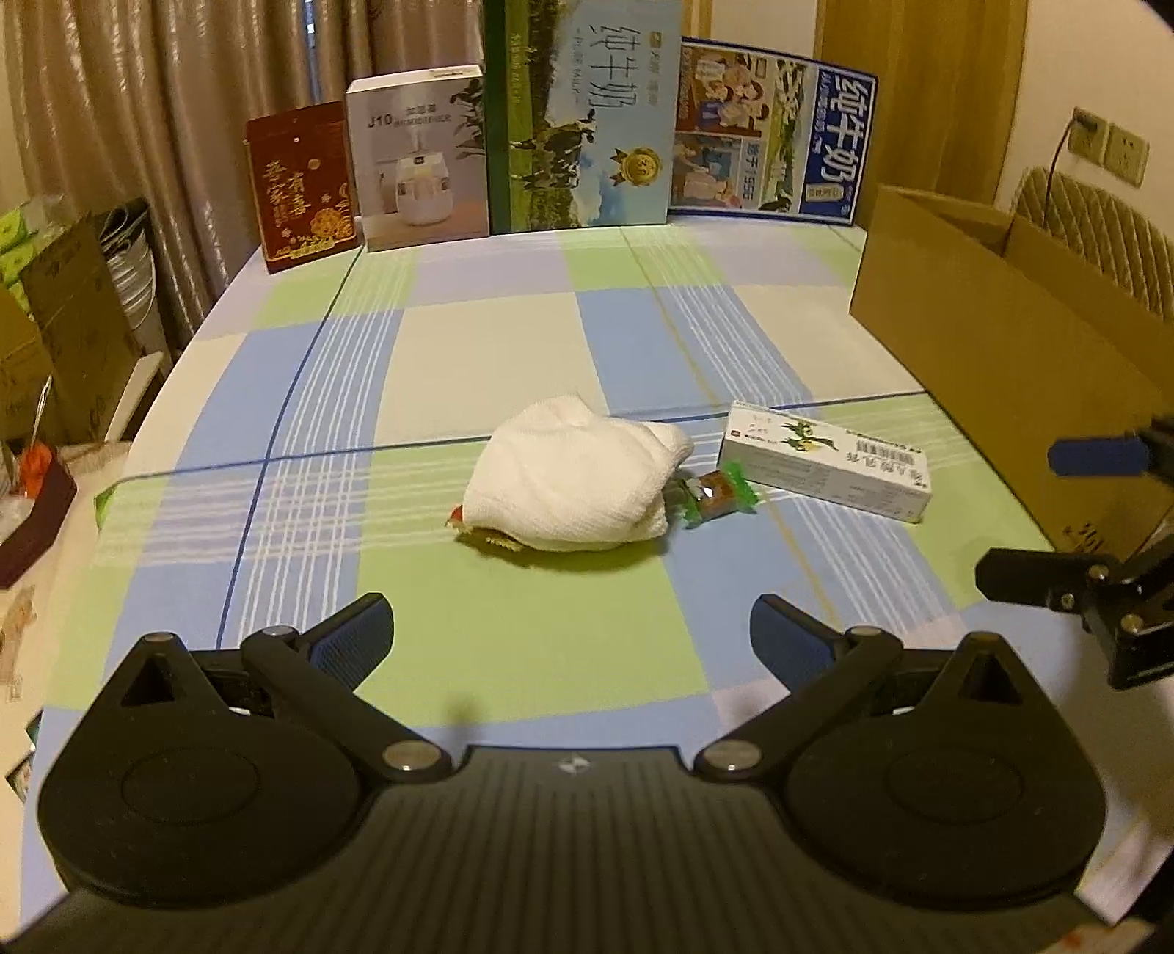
the white cloth camera depth (mm) ... 239
the cardboard box at 1021,339 camera depth (mm) ... 259
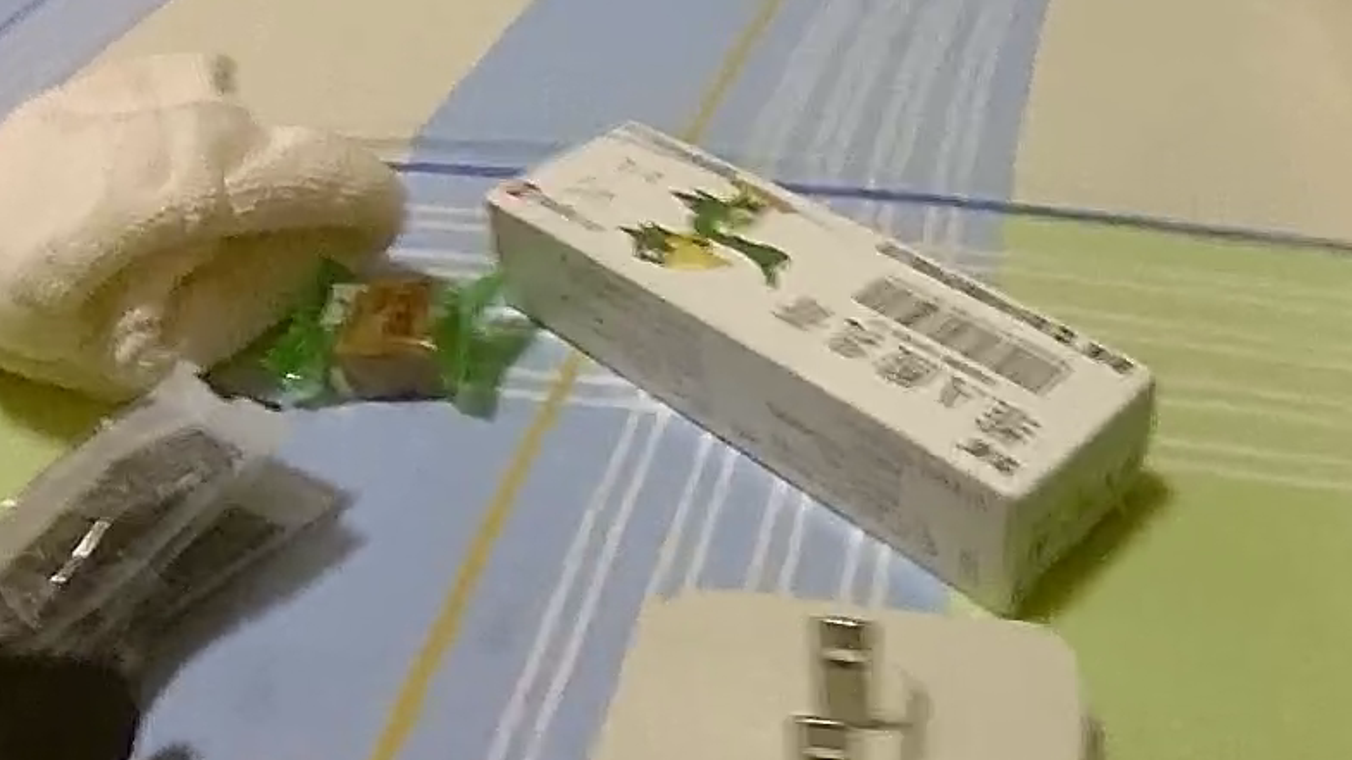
the green packet camera depth (mm) ... 225
the white bundled cloth at 126,230 camera depth (mm) ... 201
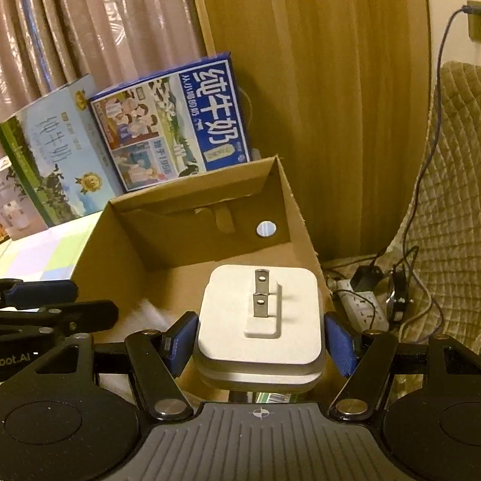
the white plug adapter at 260,333 camera depth (mm) ... 118
the cardboard box at 53,145 camera depth (mm) ... 476
